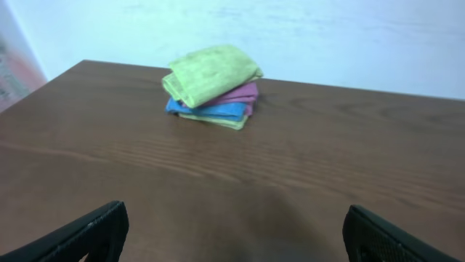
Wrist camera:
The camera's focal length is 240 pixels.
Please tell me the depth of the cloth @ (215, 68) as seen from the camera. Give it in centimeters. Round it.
43 centimeters

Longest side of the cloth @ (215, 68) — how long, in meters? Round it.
0.17 meters

